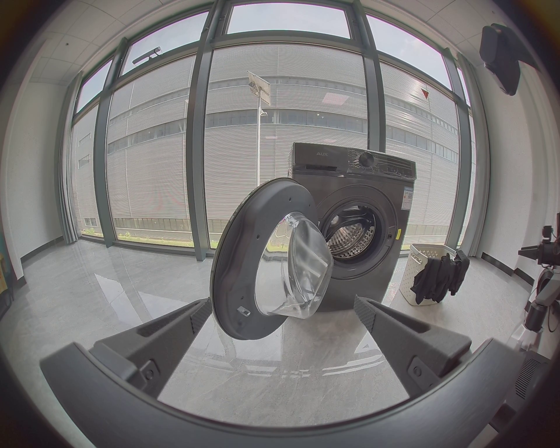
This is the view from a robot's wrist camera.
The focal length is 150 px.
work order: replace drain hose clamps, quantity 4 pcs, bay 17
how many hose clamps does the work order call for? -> it calls for 4 pcs.
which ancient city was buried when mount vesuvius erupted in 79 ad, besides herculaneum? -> pompeii
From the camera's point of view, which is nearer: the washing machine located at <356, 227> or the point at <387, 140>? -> The washing machine located at <356, 227>.
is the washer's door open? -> yes, it's swung wide open.
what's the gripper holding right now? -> nothing
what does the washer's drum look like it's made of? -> shiny metal
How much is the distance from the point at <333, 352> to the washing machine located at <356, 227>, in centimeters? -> About 59.0 cm.
